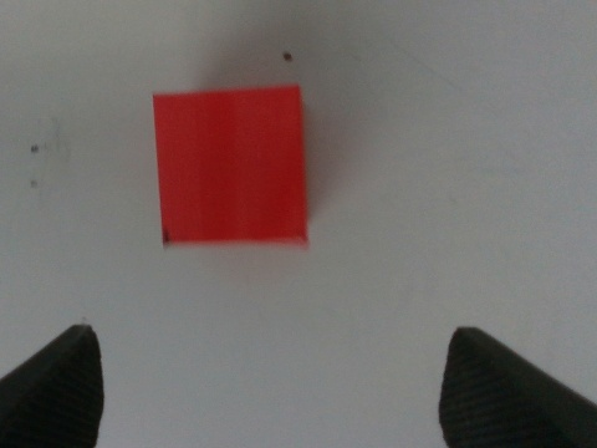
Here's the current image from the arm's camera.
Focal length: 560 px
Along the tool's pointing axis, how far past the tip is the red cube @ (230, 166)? About 0.079 meters, forward only.
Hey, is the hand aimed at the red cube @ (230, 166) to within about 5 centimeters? Yes
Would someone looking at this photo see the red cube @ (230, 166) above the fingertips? Yes.
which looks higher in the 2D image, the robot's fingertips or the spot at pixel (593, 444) In the 2D image, the robot's fingertips appear higher than the spot at pixel (593, 444).
